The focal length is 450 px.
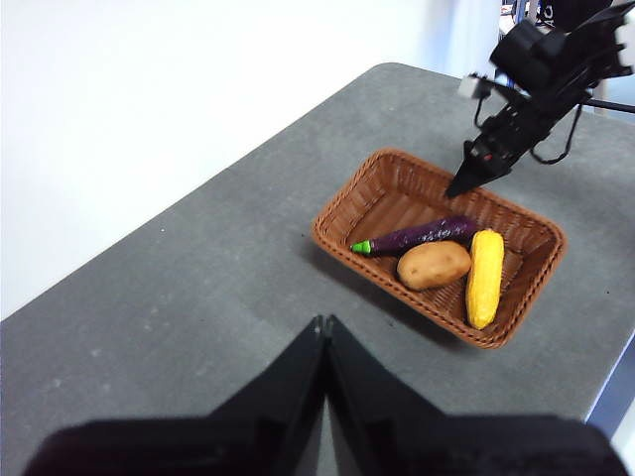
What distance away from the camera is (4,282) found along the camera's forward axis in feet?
2.417

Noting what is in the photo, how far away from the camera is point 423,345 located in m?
0.615

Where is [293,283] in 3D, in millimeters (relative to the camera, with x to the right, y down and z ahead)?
(-52, 72, 728)

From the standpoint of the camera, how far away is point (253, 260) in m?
0.778

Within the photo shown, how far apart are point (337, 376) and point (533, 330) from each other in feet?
1.942

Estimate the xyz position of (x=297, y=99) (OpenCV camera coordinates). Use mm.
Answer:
(-64, -320, 1033)

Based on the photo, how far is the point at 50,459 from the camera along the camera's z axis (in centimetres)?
5.1

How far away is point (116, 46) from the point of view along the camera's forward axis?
0.695 m

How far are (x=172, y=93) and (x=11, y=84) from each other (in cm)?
24.8

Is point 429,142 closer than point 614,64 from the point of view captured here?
No

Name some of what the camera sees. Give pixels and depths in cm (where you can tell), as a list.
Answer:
- purple eggplant (427, 235): 66.4 cm
- basket (337, 244)

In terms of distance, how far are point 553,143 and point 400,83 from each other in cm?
39.7

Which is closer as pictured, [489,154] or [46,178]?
[489,154]

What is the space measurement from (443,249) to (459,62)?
1.073 m

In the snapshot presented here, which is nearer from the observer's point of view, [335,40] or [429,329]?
[429,329]

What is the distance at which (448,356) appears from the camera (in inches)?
23.63

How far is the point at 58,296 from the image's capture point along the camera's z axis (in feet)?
2.572

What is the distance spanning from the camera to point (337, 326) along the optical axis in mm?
122
